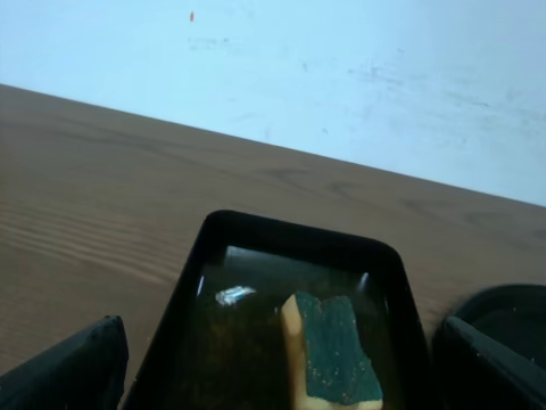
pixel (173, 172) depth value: 48 cm
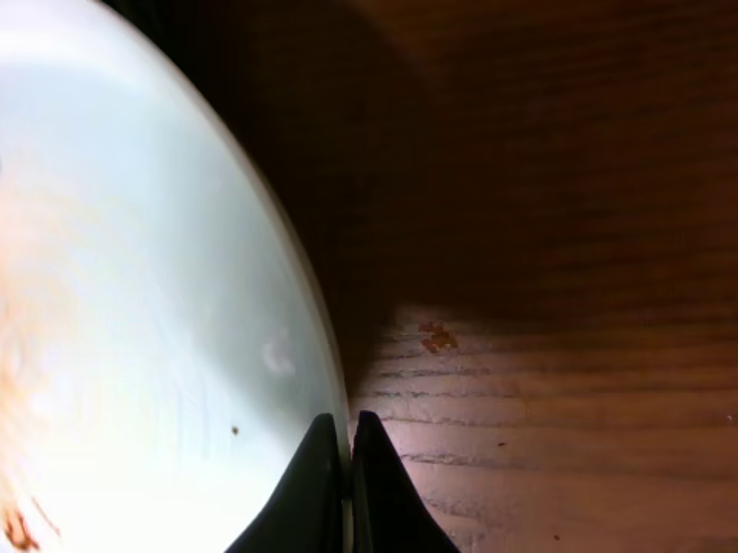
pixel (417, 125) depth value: 12 cm
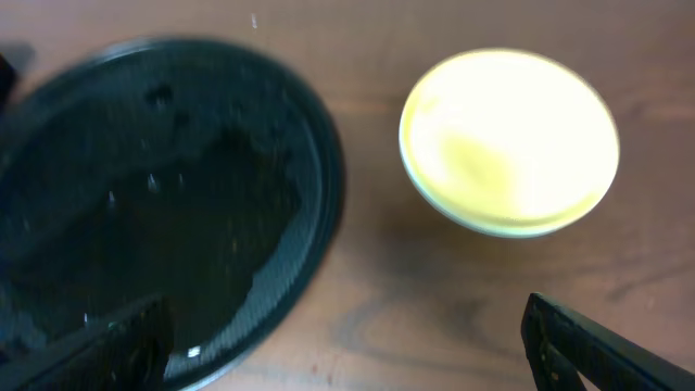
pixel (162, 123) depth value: 36 cm
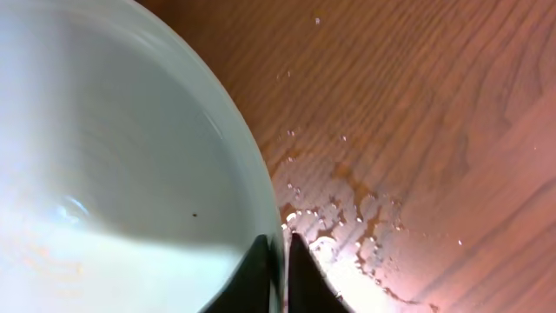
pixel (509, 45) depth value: 16 cm
